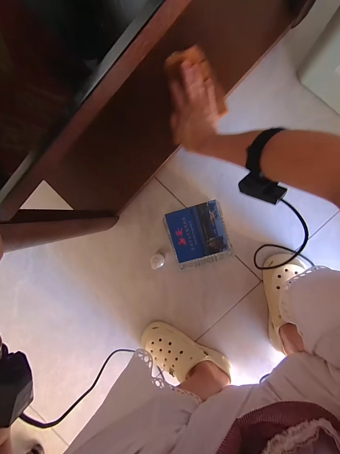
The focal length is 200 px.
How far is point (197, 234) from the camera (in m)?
0.477
